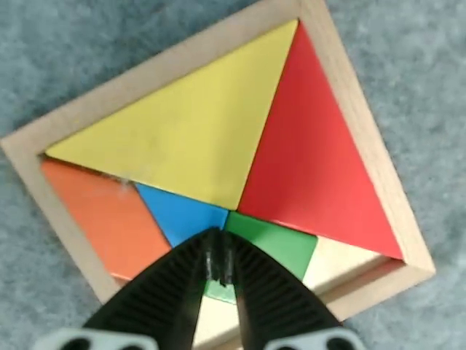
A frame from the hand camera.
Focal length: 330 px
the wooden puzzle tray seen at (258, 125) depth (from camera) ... 0.114 m
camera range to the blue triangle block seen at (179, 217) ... 0.118 m
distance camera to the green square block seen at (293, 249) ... 0.122 m
